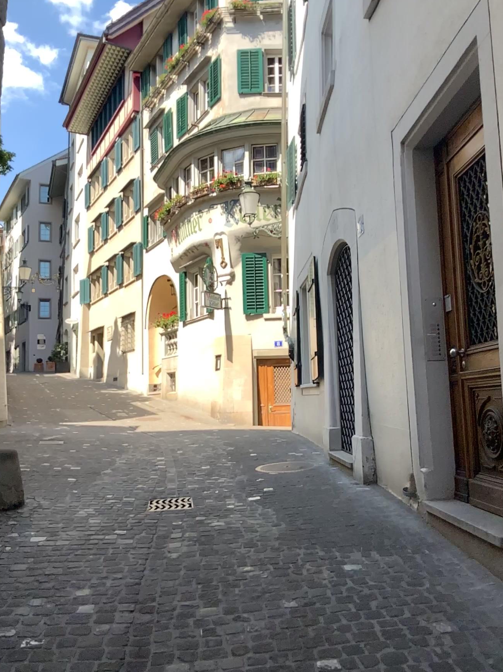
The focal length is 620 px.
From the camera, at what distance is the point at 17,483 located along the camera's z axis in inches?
193

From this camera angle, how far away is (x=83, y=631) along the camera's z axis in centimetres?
280

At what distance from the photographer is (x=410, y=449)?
4.62 meters

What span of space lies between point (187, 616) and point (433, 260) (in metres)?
2.98

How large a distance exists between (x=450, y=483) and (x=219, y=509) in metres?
1.79

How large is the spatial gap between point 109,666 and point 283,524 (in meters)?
2.10

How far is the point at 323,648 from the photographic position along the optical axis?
252 centimetres

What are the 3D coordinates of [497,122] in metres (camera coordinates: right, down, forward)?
(1.21, -1.05, 3.02)

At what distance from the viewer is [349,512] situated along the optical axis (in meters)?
4.61

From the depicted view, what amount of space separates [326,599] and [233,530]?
1.40m

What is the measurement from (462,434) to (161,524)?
2231 mm

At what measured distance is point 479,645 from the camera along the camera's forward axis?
98.4 inches

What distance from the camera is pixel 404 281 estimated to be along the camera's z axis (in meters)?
4.58

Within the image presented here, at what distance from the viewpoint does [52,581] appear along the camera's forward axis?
3367 millimetres

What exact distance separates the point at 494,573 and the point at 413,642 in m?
0.89

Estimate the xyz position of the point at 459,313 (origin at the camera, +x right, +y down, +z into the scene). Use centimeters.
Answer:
(140, -15, 413)

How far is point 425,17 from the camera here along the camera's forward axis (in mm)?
4057

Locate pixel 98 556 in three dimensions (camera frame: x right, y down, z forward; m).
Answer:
(-0.94, 1.35, 3.80)
